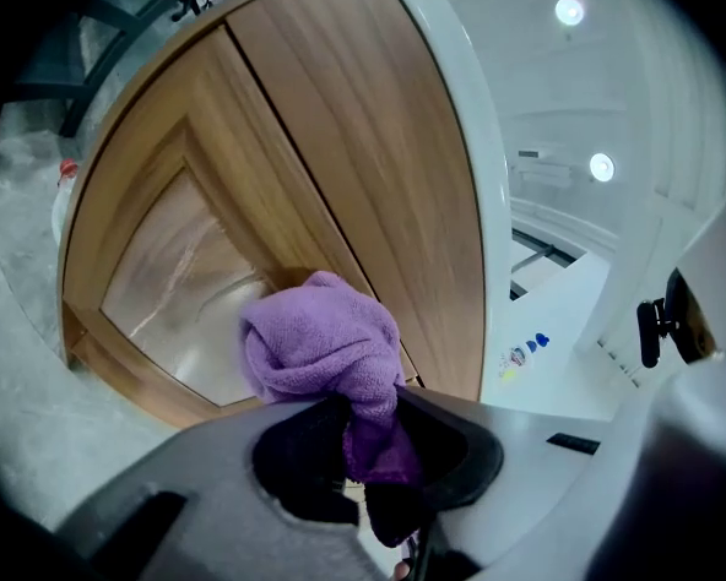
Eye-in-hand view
| estimated 3D distance, the point at 478,265 to the cloth at 318,346 | 4.1 inches |
| the point at 478,265 depth (from camera) | 4.1 inches |
| 3D distance between the point at 355,310 and the point at 250,216 | 2.7 inches |
| the point at 478,373 distance from the point at 314,220 | 9.2 inches |
| farther from lens, the point at 420,298 or the cloth at 318,346 | The point at 420,298 |
| estimated depth of the point at 314,220 | 3.1 inches |
